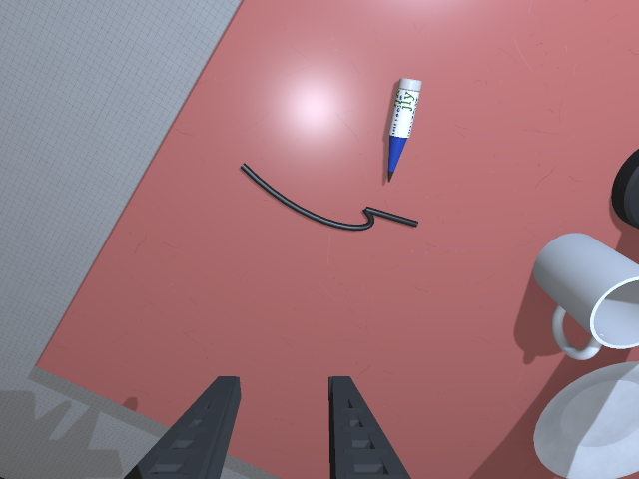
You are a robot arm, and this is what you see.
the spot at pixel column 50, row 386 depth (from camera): 1.29 m
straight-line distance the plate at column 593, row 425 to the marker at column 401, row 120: 0.45 m
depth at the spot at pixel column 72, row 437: 1.38 m
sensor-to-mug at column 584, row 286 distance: 0.35 m
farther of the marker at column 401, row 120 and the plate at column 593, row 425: the plate
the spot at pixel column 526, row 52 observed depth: 0.34 m
